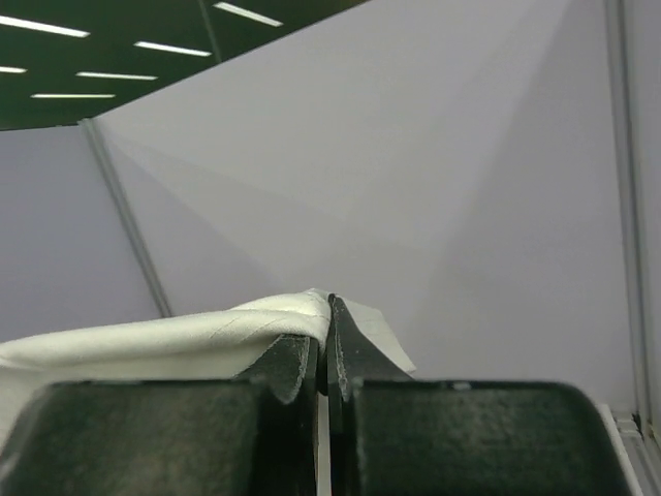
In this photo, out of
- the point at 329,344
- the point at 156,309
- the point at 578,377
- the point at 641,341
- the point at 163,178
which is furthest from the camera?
the point at 156,309

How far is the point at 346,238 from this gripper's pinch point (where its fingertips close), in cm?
81.1

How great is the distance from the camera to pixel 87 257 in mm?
1056

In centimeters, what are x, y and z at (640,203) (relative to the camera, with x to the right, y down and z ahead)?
(54.7, -8.1, 69.9)

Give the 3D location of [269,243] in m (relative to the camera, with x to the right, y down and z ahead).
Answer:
(-0.153, -0.015, 1.041)

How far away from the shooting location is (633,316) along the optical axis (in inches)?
30.61

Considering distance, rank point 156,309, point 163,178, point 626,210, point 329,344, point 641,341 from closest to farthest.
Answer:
point 329,344 < point 626,210 < point 641,341 < point 163,178 < point 156,309

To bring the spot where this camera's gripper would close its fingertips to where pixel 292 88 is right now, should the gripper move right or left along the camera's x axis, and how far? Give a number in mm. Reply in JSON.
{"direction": "left", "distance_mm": 75}

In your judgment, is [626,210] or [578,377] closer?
[626,210]

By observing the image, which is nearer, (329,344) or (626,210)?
(329,344)

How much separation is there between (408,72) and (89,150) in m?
0.88

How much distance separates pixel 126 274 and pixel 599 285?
1176 mm

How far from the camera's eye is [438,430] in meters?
0.03

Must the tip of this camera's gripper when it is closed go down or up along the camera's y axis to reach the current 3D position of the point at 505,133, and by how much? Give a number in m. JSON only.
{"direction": "up", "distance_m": 0.239}

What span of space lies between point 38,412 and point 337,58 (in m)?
0.88

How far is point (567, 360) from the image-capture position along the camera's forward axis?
86.7 cm

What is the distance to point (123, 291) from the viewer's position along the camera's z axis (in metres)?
1.14

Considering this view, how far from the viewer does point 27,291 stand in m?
0.92

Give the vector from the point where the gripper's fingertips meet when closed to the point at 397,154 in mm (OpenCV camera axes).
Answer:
(145, -219, 697)

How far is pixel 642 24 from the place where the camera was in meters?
0.59

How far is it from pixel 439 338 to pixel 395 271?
7.74 inches

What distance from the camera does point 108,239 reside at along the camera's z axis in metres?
1.12

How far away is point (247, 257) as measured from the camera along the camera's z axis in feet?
3.55

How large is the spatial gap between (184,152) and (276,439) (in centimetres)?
107.7

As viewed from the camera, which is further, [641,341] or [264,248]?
[264,248]

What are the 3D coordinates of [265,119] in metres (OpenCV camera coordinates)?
(-0.142, -0.294, 0.913)

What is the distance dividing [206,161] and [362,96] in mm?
431
